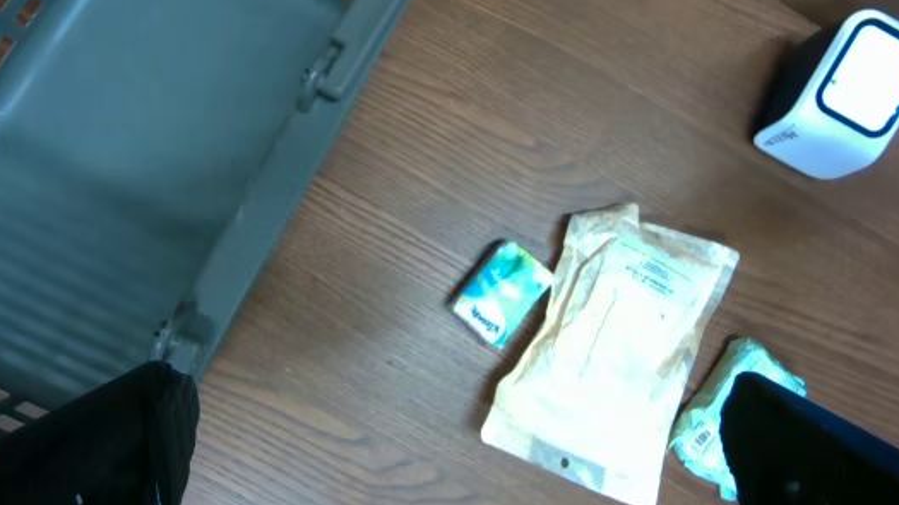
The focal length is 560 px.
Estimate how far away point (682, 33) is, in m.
0.526
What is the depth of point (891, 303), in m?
0.520
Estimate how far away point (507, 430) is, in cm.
43.0
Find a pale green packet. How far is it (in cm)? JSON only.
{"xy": [509, 283], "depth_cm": 44.0}
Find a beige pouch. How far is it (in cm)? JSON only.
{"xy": [589, 394], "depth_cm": 43.6}
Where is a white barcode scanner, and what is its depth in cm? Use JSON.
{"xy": [851, 79], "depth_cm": 45.9}
